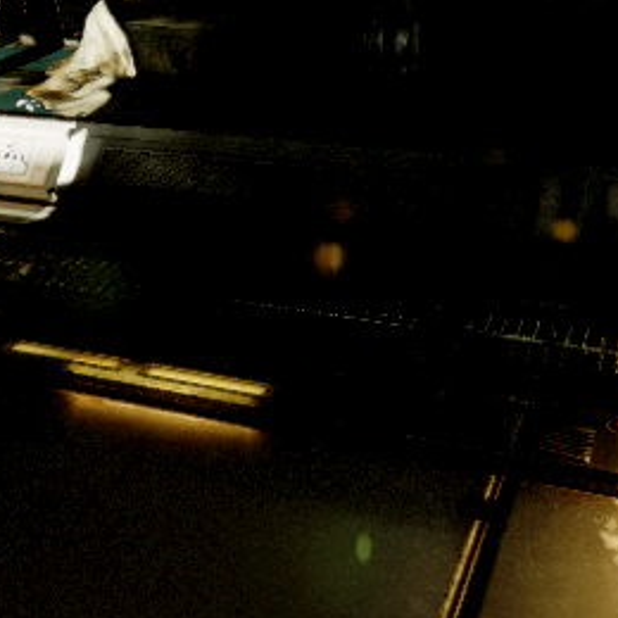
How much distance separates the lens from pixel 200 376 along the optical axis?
363 cm

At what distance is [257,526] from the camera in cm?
290

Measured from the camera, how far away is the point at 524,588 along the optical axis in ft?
8.07

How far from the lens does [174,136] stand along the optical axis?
17.4 ft

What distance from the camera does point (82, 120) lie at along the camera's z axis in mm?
5719

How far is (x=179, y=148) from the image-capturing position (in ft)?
17.3

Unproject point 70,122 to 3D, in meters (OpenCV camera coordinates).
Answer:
(-1.61, -1.35, 5.72)

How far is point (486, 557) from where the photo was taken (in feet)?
8.48

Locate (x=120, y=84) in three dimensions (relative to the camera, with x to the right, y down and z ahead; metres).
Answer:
(-1.38, -1.76, 6.13)

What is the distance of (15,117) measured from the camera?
5.95 m

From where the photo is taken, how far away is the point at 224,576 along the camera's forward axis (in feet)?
9.00
